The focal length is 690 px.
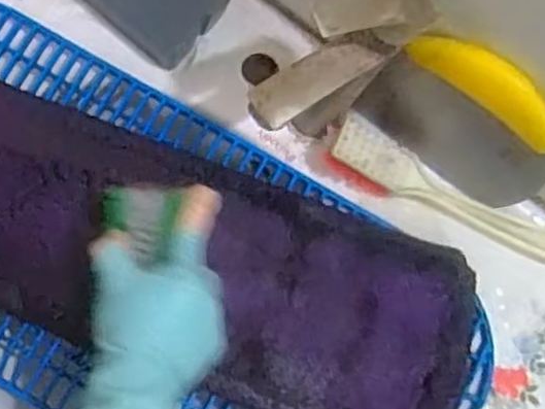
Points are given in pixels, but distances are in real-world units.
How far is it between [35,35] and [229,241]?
0.231 metres

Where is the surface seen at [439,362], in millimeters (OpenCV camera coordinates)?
(117, 118, 558)

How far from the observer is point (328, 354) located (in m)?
0.537

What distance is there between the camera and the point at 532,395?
582 millimetres

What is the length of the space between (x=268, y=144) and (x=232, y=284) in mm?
125

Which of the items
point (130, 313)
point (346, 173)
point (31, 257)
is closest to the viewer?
point (130, 313)

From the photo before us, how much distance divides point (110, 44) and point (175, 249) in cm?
21.0

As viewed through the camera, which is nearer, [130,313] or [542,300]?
[130,313]

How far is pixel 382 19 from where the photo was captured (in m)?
0.435

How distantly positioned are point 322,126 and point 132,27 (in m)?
0.177

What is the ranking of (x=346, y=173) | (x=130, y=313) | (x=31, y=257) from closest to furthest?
1. (x=130, y=313)
2. (x=31, y=257)
3. (x=346, y=173)

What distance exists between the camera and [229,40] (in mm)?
595

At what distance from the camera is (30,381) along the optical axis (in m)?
0.487

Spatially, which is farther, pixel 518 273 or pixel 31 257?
pixel 518 273

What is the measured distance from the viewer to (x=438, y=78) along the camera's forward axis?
1.773 feet

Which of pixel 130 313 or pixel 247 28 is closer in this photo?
pixel 130 313

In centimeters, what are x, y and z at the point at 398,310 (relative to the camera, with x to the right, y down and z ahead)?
(8.9, 8.1, 56.0)

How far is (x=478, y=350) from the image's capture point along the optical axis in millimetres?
577

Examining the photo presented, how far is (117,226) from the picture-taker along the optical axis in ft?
1.582

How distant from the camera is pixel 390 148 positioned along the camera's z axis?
579 millimetres

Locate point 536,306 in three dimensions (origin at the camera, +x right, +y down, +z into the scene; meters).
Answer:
(0.194, 0.080, 0.600)

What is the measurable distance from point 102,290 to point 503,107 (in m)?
0.300

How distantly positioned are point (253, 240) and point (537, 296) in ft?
0.743
